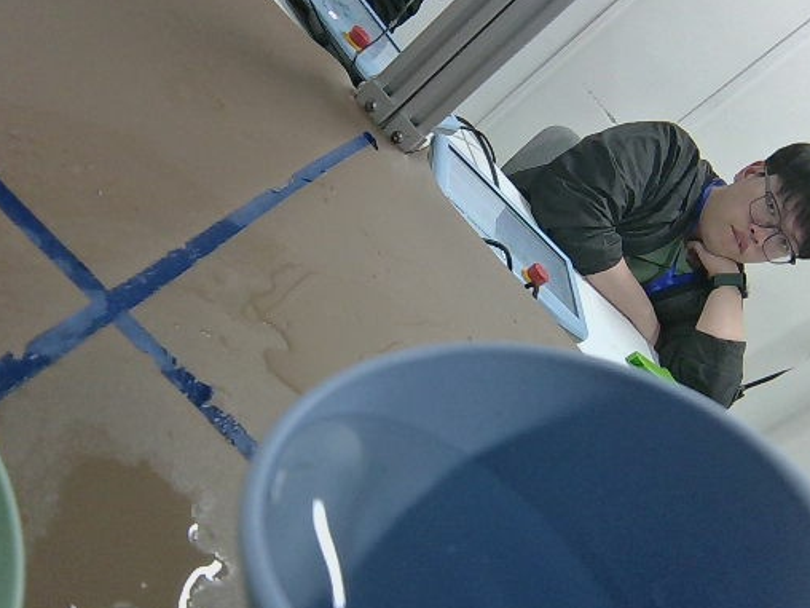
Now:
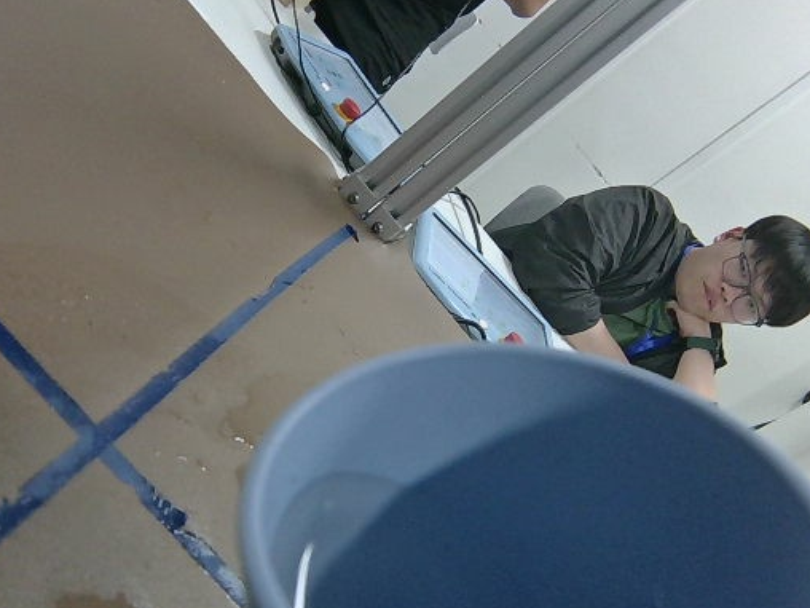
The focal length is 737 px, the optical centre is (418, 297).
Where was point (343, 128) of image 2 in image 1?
[353, 56]
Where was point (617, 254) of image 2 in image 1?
[639, 190]
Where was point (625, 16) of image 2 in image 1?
out of view
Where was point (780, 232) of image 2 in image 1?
[805, 162]
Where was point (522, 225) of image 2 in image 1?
[538, 167]
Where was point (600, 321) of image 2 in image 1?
[622, 260]
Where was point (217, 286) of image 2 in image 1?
[233, 174]
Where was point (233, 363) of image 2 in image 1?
[254, 249]
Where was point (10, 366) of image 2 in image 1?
[10, 223]
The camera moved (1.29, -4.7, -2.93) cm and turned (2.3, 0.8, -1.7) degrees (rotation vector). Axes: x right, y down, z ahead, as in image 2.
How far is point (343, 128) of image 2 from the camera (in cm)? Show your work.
In image 1: (353, 56)
Lens distortion: small
Without the rotation = (353, 56) rotated by (-2.3, -0.8, 1.7) degrees = (350, 86)
Disparity in y = 86 - 128 = -42 px
Pixels from centre = 86 - 297 = -211 px
Depth = (focal length * move down - pixels from centre * move ahead) / disparity = (737 * (-4.7) - (-211) * (-2.93)) / (-42) = (-3463.9 - 618.23) / (-42) = -4082.13 / (-42) = 97.2 cm
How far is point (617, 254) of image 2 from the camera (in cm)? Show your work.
In image 1: (639, 190)
Lens distortion: small
Without the rotation = (639, 190) rotated by (-2.3, -0.8, 1.7) degrees = (629, 227)
Disparity in y = 227 - 254 = -27 px
Pixels from centre = 227 - 297 = -70 px
Depth = (focal length * move down - pixels from centre * move ahead) / disparity = (737 * (-4.7) - (-70) * (-2.93)) / (-27) = (-3463.9 - 205.1) / (-27) = -3669 / (-27) = 135.9 cm
